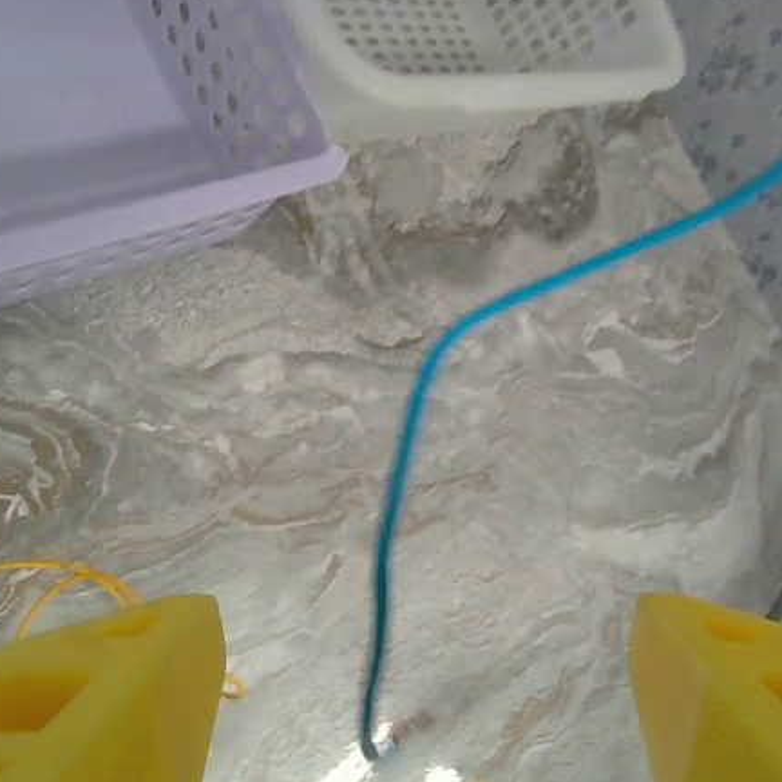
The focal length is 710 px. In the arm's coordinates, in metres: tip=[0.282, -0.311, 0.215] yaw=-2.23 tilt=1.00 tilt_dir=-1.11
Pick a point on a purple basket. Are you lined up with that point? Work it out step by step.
Purple basket: at (64, 111)
Where the gripper would land if lowered vertically: (104, 659)
Error right in the picture ≈ -0.054 m
Error up in the picture ≈ 0.210 m
Picture right, in the arm's axes = (cos(yaw), sin(yaw)) = (cos(-2.23), sin(-2.23)) = (-0.612, -0.790)
Picture up, in the arm's axes = (-sin(yaw), cos(yaw)) = (0.790, -0.612)
Move = error right * picture right + error up * picture up = -0.054 * (-0.612, -0.790) + 0.210 * (0.790, -0.612) = (0.199, -0.086) m
Goal = tip + move = (0.282, -0.311) + (0.199, -0.086) = (0.481, -0.397) m
Distance to move = sqrt(0.199^2 + (-0.086)^2) = 0.217 m
Lined up (within 0.02 m)? 0.217 >= 0.02, so no
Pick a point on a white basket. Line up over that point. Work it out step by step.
White basket: at (429, 29)
Where the gripper would land if lowered vertically: (104, 659)
Error right in the picture ≈ 0.126 m
Error up in the picture ≈ 0.363 m
Picture right, in the arm's axes = (cos(yaw), sin(yaw)) = (cos(-2.23), sin(-2.23)) = (-0.612, -0.790)
Picture up, in the arm's axes = (-sin(yaw), cos(yaw)) = (0.790, -0.612)
Move = error right * picture right + error up * picture up = 0.126 * (-0.612, -0.790) + 0.363 * (0.790, -0.612) = (0.210, -0.322) m
Goal = tip + move = (0.282, -0.311) + (0.210, -0.322) = (0.492, -0.633) m
Distance to move = sqrt(0.210^2 + (-0.322)^2) = 0.384 m
Lined up before the move (within 0.02 m)? 0.384 >= 0.02, so no
